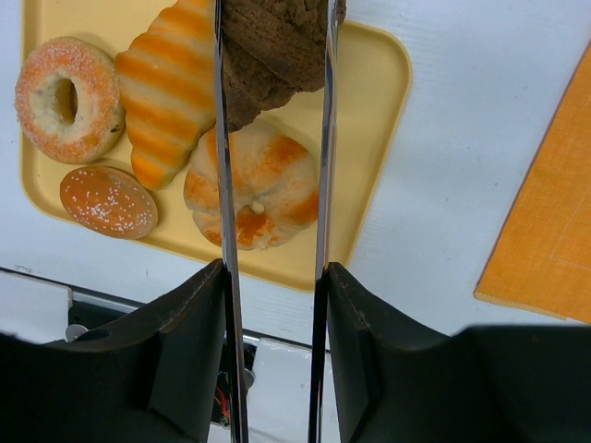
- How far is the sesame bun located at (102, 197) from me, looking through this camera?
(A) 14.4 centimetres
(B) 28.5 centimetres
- (B)
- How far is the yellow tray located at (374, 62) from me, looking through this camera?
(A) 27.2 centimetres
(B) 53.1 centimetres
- (A)
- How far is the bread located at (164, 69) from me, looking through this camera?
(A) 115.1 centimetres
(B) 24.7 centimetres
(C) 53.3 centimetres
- (B)
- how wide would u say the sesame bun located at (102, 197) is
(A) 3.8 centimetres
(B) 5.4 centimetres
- (B)
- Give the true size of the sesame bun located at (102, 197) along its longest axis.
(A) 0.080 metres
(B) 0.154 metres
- (A)
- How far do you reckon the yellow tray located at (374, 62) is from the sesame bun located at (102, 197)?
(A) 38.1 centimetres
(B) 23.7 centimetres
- (B)
